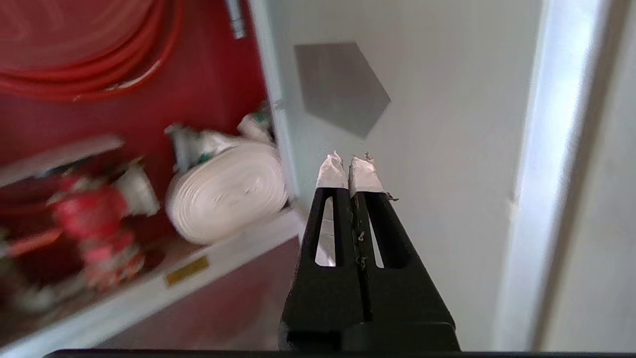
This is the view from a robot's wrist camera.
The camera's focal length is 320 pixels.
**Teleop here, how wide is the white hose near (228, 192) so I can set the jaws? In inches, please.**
6.7 inches

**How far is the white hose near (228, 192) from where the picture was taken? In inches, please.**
28.1 inches

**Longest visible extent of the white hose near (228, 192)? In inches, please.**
10.4 inches

